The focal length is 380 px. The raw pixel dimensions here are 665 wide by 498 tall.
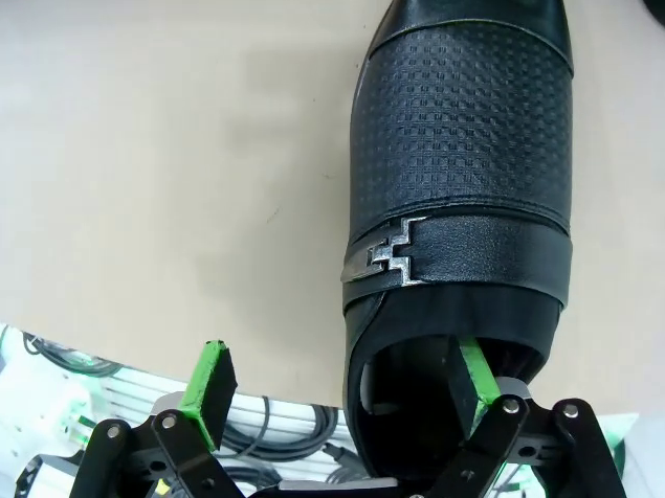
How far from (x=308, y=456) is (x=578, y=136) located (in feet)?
1.56

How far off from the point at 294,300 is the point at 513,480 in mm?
472

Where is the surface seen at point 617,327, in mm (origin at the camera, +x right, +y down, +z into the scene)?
(201, 55, 211)

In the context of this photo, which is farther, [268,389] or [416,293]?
[268,389]

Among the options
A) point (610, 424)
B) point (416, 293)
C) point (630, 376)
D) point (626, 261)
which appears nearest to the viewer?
point (416, 293)

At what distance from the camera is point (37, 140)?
18.6 cm

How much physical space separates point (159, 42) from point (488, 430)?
21.6 cm

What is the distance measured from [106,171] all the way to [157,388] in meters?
0.36

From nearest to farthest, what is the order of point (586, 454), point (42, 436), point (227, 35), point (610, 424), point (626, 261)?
point (586, 454)
point (227, 35)
point (626, 261)
point (42, 436)
point (610, 424)

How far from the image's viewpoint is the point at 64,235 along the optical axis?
0.21m

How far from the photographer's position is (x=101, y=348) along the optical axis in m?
0.25

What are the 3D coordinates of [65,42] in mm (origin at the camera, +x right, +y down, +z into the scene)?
(-159, -125, 162)

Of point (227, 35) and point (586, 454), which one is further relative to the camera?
point (227, 35)

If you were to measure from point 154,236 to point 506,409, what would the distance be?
0.20m

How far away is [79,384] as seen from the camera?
443 mm

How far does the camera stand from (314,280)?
211 mm

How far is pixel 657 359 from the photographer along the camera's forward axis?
221mm

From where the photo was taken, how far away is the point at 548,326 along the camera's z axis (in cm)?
10.8

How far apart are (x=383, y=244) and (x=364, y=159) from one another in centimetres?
3.7

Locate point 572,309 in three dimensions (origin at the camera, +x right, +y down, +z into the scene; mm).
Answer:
(154, 38, 208)

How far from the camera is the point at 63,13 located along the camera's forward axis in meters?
0.15

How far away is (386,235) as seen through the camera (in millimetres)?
125

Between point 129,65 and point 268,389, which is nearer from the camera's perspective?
point 129,65
